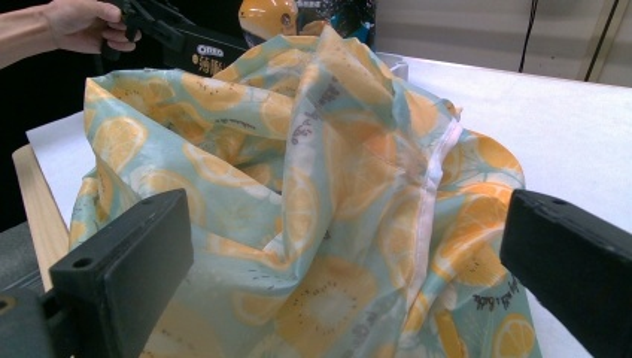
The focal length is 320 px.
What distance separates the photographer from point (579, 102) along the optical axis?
0.349 meters

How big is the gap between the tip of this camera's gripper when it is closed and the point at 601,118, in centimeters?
35.2

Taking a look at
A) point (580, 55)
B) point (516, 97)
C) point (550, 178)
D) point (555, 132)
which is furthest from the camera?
point (580, 55)

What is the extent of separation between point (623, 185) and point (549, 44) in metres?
1.277

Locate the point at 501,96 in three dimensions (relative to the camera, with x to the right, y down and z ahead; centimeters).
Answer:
(22.4, -10.0, 38.5)

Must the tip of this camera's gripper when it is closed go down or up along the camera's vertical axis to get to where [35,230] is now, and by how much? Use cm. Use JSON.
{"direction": "down", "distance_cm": 4.2}

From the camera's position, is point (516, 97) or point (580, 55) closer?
point (516, 97)

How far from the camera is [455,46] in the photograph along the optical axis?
4.702ft

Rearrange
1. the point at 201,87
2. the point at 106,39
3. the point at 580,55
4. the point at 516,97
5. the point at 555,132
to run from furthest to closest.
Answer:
the point at 580,55 > the point at 106,39 > the point at 516,97 > the point at 555,132 > the point at 201,87

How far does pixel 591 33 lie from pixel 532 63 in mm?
186

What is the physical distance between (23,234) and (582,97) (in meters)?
1.755

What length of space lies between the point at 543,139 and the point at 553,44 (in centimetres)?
122.2

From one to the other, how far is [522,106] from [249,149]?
311mm

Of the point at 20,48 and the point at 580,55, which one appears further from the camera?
the point at 580,55

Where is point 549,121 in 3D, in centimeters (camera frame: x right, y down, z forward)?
(24.0, -6.0, 32.8)

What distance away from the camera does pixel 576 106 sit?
0.343m

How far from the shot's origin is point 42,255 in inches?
11.37

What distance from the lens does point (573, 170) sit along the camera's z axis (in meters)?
0.266

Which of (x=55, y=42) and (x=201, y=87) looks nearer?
(x=201, y=87)

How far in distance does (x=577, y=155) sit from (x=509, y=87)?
6.08 inches

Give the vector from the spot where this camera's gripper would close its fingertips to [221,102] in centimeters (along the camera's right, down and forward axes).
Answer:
(-7.0, -5.9, 9.7)

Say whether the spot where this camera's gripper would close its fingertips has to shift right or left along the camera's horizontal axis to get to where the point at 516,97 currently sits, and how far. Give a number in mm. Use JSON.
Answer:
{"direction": "right", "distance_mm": 228}

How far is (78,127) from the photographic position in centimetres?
49.5

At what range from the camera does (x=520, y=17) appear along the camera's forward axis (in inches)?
47.79

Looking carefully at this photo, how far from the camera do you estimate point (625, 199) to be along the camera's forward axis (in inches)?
9.20

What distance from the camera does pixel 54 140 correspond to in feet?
1.528

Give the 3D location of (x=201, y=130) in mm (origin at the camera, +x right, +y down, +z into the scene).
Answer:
(-78, -34, 224)
